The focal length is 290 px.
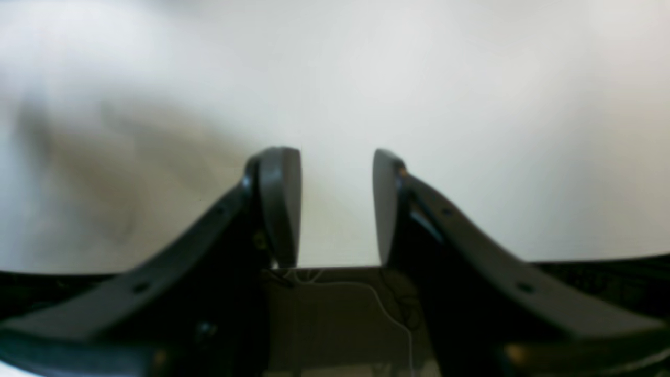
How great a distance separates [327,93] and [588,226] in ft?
0.78

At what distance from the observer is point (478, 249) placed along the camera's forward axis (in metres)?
0.07

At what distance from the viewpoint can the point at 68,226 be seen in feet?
0.59

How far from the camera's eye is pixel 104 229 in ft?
0.60

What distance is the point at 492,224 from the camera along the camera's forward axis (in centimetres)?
22.2

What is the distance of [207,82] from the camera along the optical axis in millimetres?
197

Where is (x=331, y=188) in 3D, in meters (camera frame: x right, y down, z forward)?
(-0.003, 0.000, 0.205)

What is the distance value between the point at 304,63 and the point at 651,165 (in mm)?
312

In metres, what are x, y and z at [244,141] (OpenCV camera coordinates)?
(-0.063, -0.033, 0.199)

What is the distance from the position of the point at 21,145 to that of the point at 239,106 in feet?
0.45

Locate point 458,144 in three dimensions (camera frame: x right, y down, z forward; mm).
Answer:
(95, -35, 222)

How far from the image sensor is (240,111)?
0.20 metres

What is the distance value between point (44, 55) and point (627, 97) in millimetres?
453

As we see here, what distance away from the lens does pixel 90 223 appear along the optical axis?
18.2 centimetres

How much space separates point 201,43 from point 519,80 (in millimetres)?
247

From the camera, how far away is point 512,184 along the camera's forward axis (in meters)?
0.23

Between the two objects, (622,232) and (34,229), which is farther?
(622,232)

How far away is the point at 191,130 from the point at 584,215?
31.3cm

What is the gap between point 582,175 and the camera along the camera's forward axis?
237 millimetres

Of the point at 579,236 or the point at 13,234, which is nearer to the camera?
the point at 13,234

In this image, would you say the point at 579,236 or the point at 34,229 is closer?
the point at 34,229
